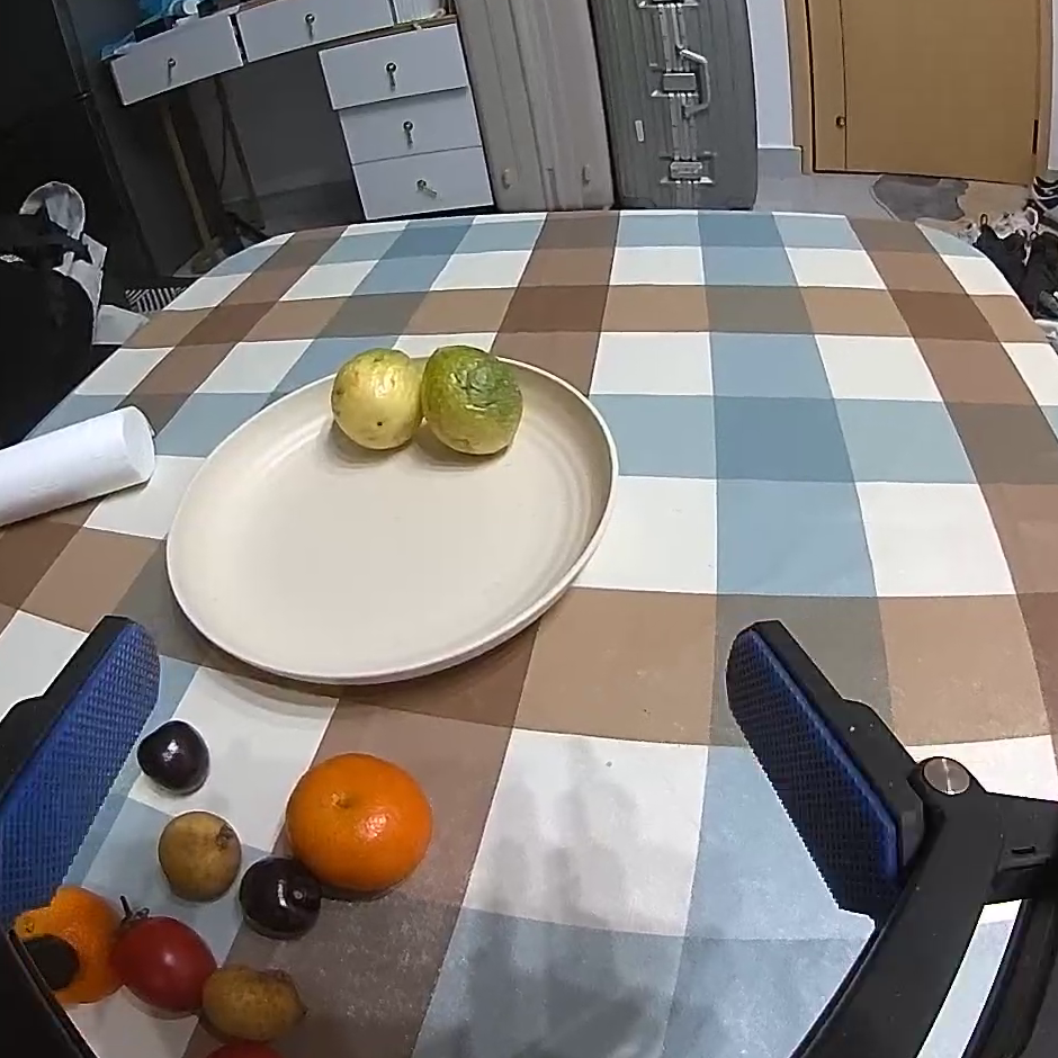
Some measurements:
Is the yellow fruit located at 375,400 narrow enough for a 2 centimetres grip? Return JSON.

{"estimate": false}

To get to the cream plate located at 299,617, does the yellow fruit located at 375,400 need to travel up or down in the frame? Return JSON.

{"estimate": "down"}

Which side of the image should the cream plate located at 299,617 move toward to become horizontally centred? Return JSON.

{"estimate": "right"}

